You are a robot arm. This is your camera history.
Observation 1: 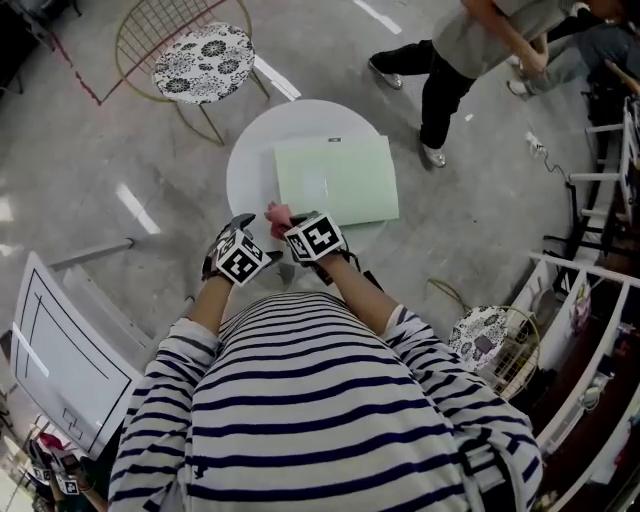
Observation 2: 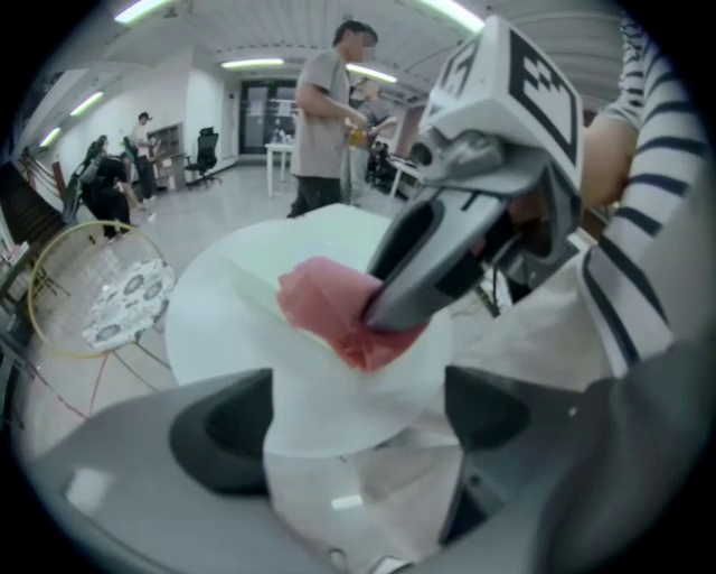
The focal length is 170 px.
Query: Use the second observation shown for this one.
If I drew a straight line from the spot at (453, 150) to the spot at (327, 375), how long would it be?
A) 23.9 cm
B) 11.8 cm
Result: A)
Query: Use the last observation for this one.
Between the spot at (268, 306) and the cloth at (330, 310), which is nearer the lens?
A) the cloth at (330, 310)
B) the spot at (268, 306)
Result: A)
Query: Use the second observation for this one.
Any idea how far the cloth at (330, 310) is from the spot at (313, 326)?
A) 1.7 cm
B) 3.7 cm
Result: A)
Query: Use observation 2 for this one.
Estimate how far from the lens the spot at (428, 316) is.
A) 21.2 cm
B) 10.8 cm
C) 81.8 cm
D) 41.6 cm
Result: B)
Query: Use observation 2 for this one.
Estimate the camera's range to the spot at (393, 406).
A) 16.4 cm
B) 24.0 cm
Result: A)
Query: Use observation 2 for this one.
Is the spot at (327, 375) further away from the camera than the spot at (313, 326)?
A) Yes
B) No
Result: A)
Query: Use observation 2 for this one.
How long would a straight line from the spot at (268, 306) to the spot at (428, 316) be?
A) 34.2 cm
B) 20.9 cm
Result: B)
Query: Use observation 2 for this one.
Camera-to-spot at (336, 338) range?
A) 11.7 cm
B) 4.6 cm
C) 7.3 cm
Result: A)
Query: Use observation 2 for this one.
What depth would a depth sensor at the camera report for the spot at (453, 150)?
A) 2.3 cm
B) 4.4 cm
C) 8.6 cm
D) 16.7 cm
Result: C)
